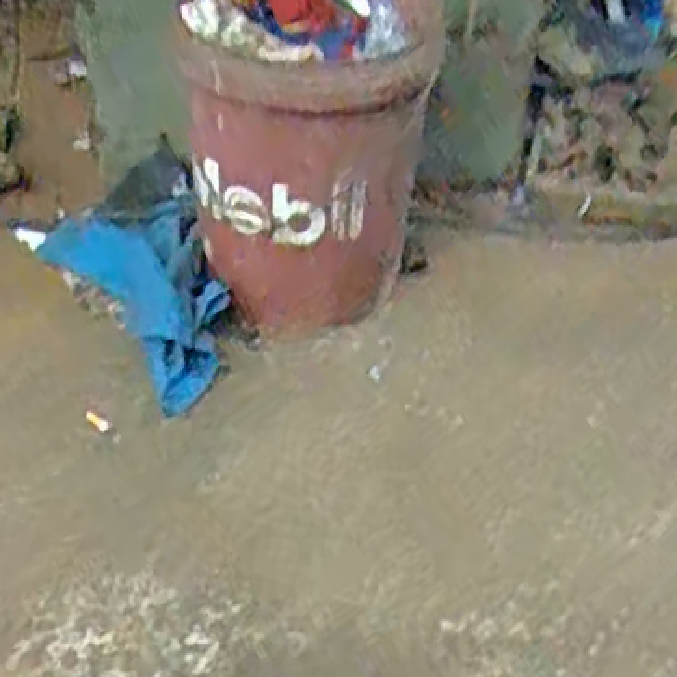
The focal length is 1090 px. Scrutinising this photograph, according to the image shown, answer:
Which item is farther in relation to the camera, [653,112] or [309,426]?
[653,112]

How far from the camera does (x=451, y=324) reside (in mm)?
1349

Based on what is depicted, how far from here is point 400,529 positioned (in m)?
1.143

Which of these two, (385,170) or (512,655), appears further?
(385,170)

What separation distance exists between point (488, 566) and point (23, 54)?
3.285 ft

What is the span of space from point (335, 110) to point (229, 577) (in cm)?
49.2

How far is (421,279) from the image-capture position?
138.9 cm

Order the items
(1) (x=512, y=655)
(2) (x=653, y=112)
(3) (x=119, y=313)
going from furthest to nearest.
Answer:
(2) (x=653, y=112) > (3) (x=119, y=313) > (1) (x=512, y=655)

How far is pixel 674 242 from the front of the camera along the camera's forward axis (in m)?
1.493

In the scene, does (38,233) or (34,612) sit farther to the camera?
(38,233)

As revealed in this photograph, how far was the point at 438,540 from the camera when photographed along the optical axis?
111.7 cm

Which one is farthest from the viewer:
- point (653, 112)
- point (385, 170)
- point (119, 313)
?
point (653, 112)

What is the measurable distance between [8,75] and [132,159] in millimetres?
264

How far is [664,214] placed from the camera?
4.942ft

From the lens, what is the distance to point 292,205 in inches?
47.73

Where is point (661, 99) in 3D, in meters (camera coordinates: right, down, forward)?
(0.505, -0.374, 1.684)

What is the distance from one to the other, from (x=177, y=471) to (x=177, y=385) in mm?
108

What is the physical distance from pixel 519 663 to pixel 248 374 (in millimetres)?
464

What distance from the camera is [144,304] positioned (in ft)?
4.478

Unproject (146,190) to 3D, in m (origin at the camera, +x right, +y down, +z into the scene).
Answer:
(-0.263, -0.202, 1.474)

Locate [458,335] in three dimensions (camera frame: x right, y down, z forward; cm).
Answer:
(14.7, -0.4, 133.6)

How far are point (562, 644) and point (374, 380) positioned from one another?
1.293 feet

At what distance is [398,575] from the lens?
107.3cm
